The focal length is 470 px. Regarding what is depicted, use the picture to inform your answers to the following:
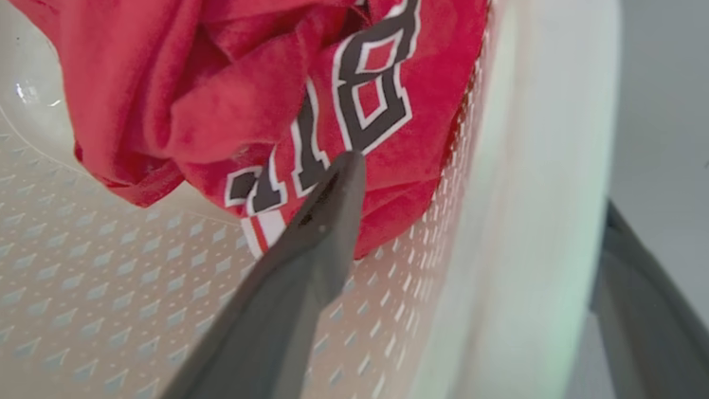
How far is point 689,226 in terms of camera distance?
0.205 m

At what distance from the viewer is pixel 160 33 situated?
0.149 meters

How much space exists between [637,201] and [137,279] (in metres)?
0.238

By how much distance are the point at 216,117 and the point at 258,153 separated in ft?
0.070

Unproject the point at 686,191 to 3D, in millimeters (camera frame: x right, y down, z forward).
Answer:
(157, -2, 200)

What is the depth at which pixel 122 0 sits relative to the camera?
14.8 centimetres

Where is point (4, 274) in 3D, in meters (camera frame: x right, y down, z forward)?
(-0.150, 0.031, 0.237)

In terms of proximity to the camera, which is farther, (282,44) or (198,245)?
(198,245)

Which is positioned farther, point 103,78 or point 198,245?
point 198,245

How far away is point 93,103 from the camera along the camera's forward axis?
16.6 centimetres

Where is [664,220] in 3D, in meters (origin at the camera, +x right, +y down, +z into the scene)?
(0.150, 0.012, 0.208)

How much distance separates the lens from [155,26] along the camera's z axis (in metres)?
0.147

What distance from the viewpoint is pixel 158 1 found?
0.470 feet

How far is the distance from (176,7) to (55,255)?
0.158m

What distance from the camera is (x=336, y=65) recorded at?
15.7 centimetres

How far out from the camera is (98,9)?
5.92 inches

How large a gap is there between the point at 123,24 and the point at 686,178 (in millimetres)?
234

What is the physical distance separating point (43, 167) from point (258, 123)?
0.621 ft

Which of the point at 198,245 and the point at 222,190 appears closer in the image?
the point at 222,190

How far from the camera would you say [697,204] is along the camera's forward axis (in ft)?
0.657

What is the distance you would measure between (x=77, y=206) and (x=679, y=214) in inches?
12.05
